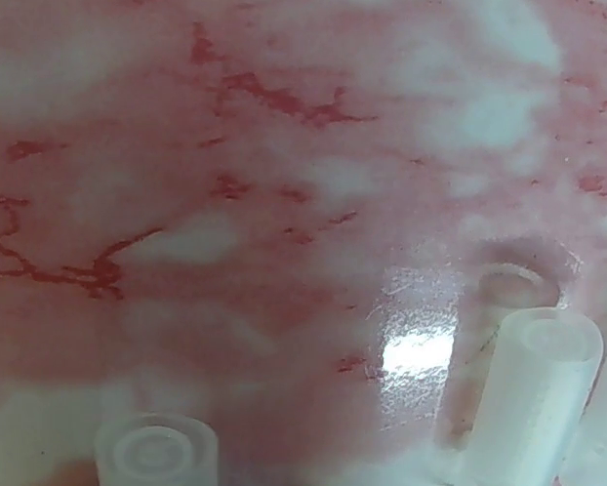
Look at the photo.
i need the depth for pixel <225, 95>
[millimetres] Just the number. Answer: 67
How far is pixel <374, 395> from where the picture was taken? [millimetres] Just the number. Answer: 89
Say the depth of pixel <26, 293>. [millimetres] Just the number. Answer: 72
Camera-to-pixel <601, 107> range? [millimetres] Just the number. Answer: 78
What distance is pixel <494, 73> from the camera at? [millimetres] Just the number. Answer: 73
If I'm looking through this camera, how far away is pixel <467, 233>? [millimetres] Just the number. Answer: 81
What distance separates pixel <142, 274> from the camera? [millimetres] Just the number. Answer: 74
